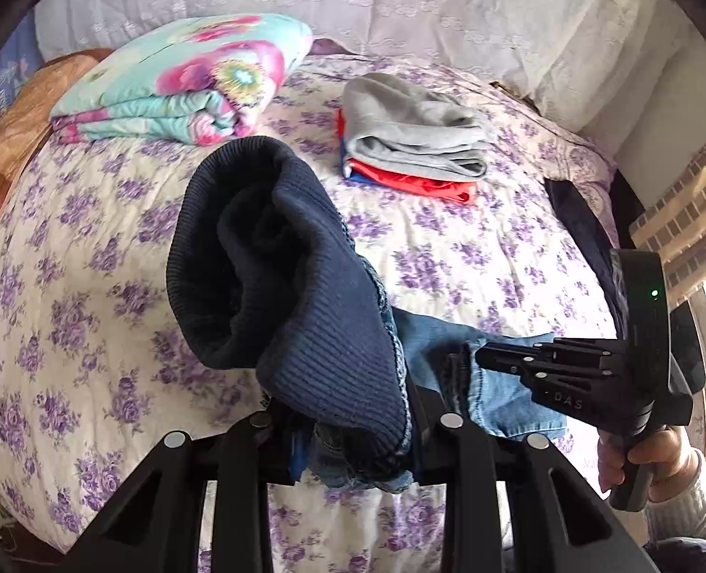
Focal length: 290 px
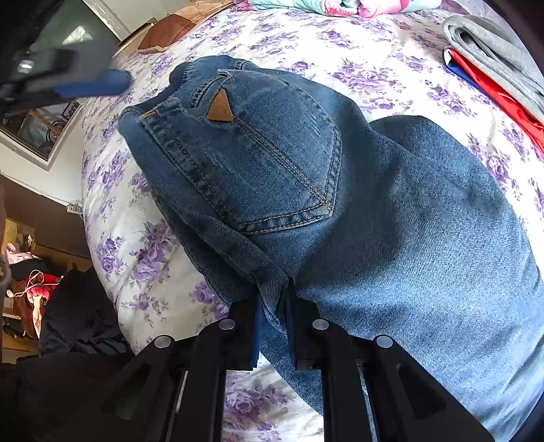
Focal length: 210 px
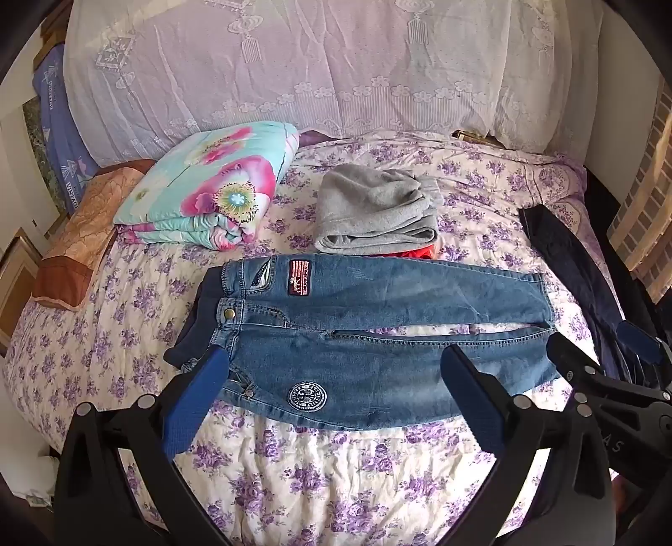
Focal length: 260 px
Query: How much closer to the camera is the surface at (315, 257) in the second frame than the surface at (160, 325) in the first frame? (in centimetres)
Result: 11.2 cm
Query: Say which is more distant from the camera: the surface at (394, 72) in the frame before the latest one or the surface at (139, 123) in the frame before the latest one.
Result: the surface at (394, 72) in the frame before the latest one
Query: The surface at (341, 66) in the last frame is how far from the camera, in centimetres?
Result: 52.9 cm
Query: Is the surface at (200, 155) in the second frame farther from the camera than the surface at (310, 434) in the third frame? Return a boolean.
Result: false
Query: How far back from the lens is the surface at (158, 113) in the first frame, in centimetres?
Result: 29.7 cm
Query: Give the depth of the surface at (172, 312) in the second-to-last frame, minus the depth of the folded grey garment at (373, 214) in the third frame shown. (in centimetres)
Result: -28.0 cm
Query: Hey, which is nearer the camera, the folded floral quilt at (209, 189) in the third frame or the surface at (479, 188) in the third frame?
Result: the folded floral quilt at (209, 189) in the third frame
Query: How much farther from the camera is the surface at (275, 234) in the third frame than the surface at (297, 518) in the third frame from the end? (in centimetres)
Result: 35.6 cm
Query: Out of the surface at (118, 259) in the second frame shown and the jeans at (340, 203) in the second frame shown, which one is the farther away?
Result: the surface at (118, 259) in the second frame shown
